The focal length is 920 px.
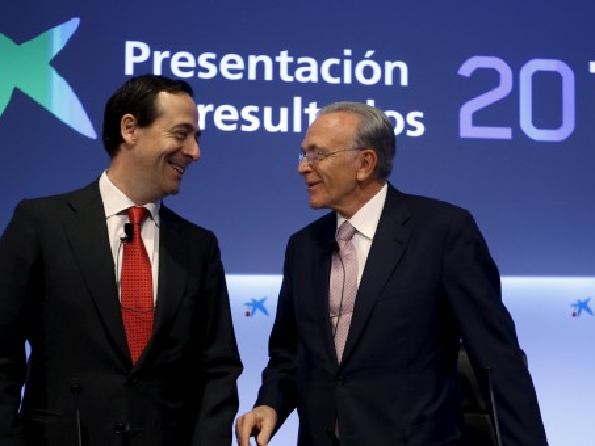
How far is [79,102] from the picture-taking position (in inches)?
154

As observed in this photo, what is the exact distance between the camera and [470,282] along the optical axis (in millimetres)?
2361

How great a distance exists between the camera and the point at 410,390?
2333 mm

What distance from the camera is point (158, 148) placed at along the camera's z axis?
7.88ft

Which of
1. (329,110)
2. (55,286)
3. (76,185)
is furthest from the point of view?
(76,185)

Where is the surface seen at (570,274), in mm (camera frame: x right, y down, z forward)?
(1216, 231, 4129)

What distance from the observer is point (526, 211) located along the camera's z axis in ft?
13.6

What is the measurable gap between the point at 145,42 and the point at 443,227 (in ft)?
6.60

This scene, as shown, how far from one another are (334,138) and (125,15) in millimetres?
1744

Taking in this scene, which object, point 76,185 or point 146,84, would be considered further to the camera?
point 76,185

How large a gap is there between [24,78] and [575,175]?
2476 mm

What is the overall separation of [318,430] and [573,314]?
2087 millimetres

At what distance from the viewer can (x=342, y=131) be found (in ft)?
8.54

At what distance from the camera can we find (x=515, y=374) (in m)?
2.32

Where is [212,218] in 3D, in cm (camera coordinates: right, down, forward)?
(-37, -2, 395)

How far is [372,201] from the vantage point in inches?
102

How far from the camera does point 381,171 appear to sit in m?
2.62

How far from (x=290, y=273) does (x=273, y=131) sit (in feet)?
4.94

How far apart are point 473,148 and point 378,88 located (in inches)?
19.9

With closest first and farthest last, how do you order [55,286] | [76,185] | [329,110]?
[55,286], [329,110], [76,185]

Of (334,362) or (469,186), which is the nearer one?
(334,362)

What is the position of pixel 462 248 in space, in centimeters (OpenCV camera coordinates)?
(43, 7, 240)

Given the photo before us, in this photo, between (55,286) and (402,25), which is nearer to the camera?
(55,286)
